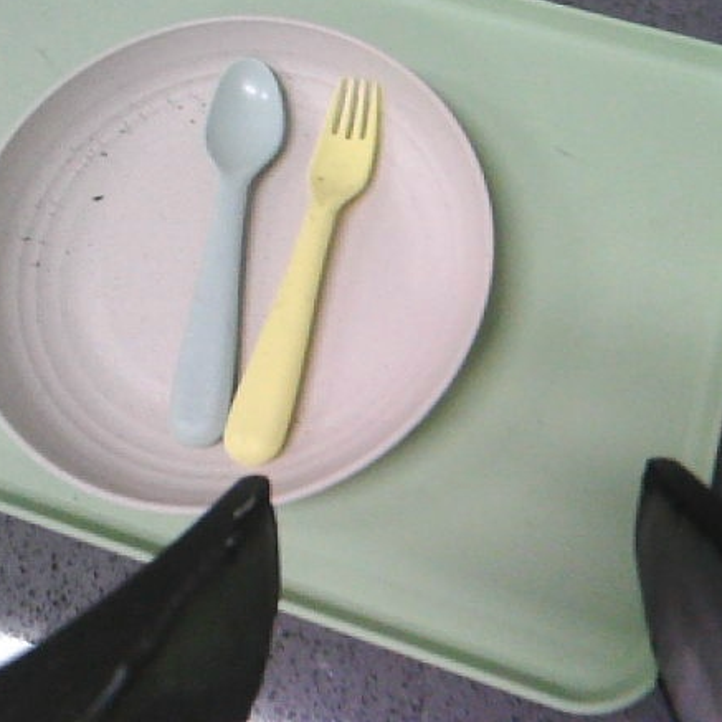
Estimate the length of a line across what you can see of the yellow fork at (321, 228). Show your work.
Physical span ≈ 16.3 cm
Edges: (245, 464), (369, 82)
Span in pixels = sqrt((369 - 245)^2 + (464 - 82)^2) = 402 px
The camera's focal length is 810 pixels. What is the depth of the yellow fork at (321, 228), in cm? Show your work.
Distance = focal length * physical span / span in pixels = 810 * 16.3 / 402 = 32.8 cm
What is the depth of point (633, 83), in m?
0.35
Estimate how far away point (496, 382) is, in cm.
31.2
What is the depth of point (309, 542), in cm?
29.1
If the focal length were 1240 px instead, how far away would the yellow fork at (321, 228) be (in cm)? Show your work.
Distance = focal length * physical span / span in pixels = 1240 * 16.3 / 402 = 50.3 cm
